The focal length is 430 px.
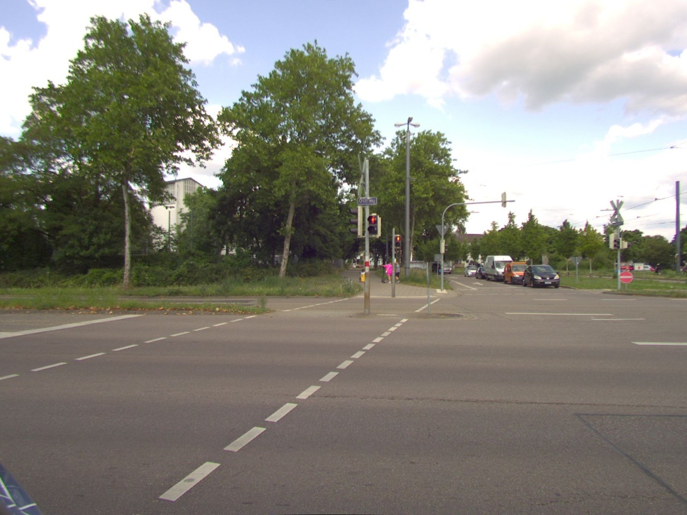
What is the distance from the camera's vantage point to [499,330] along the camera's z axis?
30.6ft

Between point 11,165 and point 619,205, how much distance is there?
34.9 m

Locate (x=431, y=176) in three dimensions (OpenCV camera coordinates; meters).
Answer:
(7.41, -6.64, 36.36)

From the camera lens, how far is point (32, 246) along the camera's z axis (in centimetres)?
2805

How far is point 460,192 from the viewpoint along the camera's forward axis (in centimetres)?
3770

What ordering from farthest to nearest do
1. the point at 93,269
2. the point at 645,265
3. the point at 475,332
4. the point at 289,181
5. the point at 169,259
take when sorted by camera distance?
the point at 645,265 → the point at 169,259 → the point at 93,269 → the point at 289,181 → the point at 475,332

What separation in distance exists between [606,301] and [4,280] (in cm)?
3260

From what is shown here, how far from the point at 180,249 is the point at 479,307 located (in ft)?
82.1

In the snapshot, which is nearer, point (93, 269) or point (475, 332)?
point (475, 332)

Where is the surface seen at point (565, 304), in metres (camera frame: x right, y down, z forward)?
(8.59, 1.75, 16.82)

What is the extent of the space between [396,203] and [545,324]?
26.9 m

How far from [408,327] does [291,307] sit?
244 inches

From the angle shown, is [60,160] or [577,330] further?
[60,160]

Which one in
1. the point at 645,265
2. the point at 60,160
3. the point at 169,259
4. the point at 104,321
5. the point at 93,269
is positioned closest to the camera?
the point at 104,321

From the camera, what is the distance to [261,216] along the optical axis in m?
33.7

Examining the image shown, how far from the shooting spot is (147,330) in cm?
938

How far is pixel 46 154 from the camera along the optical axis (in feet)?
79.6

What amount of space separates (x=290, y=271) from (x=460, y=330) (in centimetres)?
2349

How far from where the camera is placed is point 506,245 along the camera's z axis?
164 feet

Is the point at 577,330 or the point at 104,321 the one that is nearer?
the point at 577,330

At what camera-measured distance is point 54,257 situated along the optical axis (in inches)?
1038

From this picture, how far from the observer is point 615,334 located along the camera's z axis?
8.74 meters

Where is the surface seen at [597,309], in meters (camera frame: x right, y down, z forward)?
(8.32, 1.66, 14.26)
